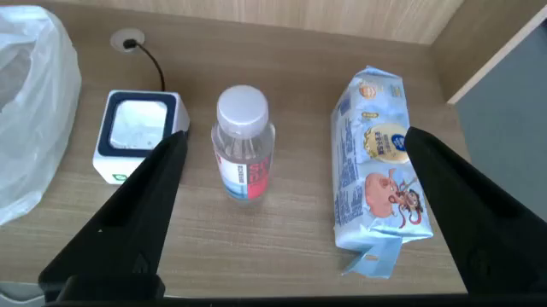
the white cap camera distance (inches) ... 9
